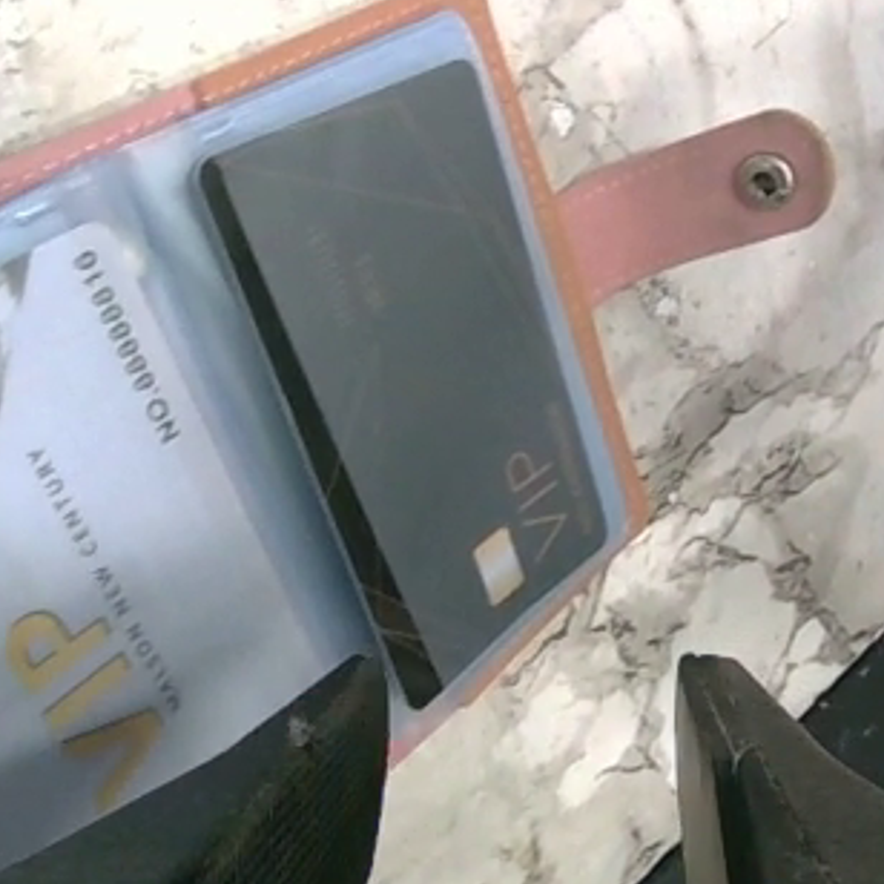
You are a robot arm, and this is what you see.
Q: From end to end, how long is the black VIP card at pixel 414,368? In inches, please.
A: 3.3
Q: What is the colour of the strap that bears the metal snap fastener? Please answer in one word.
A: Pink
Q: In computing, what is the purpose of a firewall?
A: To filter network traffic
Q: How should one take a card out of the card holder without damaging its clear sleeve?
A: Grip the card by its exposed edge and slide it out gently along the sleeve, without pulling on the plastic.
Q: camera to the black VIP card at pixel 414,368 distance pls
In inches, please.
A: 7.3
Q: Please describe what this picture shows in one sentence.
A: An open card holder with clear sleeves containing VIP cards lies on a marble-patterned surface, with the dark fingers of a gripper visible at the bottom.
